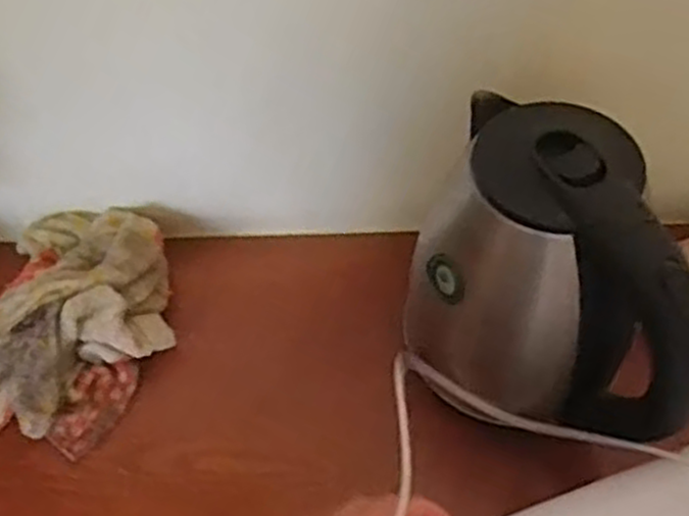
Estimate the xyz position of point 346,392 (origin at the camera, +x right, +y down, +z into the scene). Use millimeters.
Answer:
(1, 99, 590)

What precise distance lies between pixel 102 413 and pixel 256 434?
0.12 metres

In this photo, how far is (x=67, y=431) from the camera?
22.58 inches

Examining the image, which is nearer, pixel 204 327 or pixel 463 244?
pixel 463 244

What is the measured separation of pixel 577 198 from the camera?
1.384 ft

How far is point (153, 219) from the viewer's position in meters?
0.65

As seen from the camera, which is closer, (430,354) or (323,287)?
(430,354)

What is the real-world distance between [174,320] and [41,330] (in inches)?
4.04

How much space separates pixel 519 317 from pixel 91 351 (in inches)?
12.43

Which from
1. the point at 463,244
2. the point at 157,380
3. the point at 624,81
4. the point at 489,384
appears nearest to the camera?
the point at 463,244

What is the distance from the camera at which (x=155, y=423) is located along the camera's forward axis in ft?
1.93

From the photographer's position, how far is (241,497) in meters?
0.55

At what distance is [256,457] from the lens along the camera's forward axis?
568 millimetres

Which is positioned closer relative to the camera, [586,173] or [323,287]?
[586,173]

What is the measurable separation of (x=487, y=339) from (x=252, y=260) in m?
0.23

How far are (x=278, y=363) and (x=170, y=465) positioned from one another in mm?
109

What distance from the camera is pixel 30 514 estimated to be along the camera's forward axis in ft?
1.78

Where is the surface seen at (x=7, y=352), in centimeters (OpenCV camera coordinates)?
(-24.5, 6.9, 57.2)

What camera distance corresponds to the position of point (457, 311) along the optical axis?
51.7cm

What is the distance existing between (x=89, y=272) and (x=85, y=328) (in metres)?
0.04

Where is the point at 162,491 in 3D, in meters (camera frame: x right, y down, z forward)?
(-0.128, 0.164, 0.557)

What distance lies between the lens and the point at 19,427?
0.56 m

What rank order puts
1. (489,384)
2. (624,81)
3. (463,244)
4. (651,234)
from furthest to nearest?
(624,81), (489,384), (463,244), (651,234)
